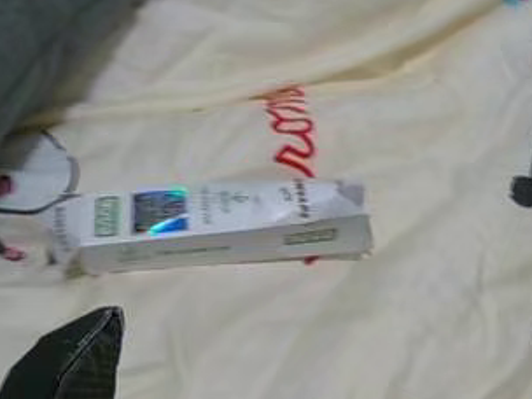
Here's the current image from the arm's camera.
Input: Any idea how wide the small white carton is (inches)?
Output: 1.5 inches
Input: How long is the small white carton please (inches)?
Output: 5.6 inches
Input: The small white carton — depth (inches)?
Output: 12.3 inches
